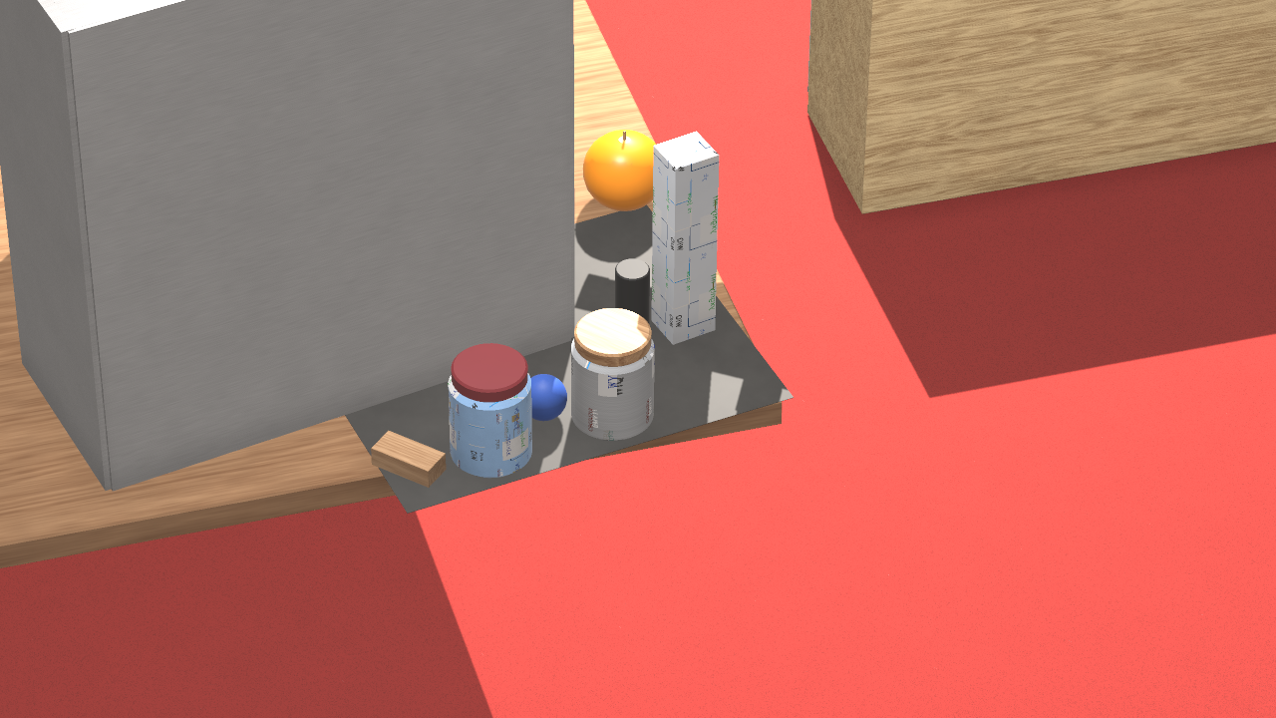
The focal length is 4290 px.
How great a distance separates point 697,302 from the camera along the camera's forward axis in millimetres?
3983

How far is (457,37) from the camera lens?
3.721 metres

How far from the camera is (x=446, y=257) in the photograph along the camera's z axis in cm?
386.7

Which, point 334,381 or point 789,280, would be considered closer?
point 334,381

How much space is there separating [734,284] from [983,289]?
29.3 centimetres

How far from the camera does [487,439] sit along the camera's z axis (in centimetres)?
381.7

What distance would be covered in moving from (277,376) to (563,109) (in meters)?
0.351

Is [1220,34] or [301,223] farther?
[1220,34]

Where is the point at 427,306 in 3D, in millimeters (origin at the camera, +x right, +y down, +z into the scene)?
(-191, -47, 3891)

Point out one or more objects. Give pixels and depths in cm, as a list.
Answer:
- jar (489, 411): 379.6 cm

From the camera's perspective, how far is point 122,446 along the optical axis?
3811mm

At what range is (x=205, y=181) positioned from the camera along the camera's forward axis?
3.680 m

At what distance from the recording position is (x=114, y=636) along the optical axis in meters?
4.580

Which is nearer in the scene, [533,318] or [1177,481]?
[533,318]

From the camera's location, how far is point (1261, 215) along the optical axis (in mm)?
5159

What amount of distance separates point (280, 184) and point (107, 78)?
22.1 centimetres

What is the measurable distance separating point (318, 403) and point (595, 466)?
3.078 ft

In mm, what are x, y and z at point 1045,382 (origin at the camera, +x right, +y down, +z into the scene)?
(466, 27, 4916)
